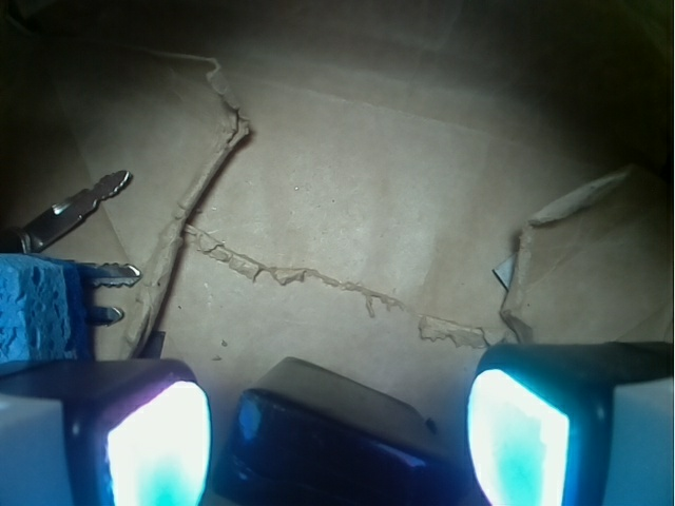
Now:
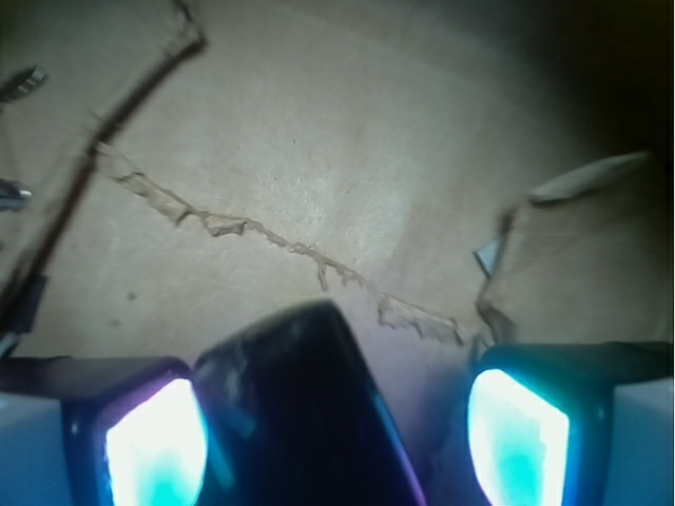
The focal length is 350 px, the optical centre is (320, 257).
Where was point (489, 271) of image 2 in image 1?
[507, 285]
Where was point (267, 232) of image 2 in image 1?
[322, 276]
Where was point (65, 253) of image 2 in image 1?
[174, 312]
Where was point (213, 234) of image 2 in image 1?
[281, 284]
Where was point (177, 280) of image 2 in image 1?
[260, 323]
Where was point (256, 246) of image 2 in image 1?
[316, 288]
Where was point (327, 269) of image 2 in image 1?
[373, 300]
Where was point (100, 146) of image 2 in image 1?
[187, 227]
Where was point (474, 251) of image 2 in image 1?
[492, 269]
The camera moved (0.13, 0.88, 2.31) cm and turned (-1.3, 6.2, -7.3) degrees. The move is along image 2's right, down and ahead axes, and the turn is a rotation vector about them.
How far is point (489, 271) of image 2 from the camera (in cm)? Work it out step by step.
In image 1: (507, 285)
Lens distortion: small
Without the rotation = (507, 285) rotated by (1.3, -6.2, 7.3) degrees = (456, 296)
Disparity in x = 456 − 489 = -33 px
Pixels from centre = 456 − 320 = 136 px
Depth = (focal length × move right − pixels from centre × move ahead) ÷ disparity = (350 × 0.13 − 136 × 2.31) ÷ (-33) = (45.5 − 314.16) ÷ (-33) = -268.66 ÷ (-33) = 8.1 cm
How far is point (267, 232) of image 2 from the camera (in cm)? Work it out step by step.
In image 1: (322, 276)
Lens distortion: small
Without the rotation = (322, 276) rotated by (1.3, -6.2, 7.3) degrees = (282, 266)
Disparity in y = 266 − 232 = 34 px
Pixels from centre = 266 − 257 = 9 px
Depth = (focal length × move down − pixels from centre × move ahead) ÷ disparity = (350 × 0.88 − 9 × 2.31) ÷ 34 = (308 − 20.79) ÷ 34 = 287.21 ÷ 34 = 8.4 cm
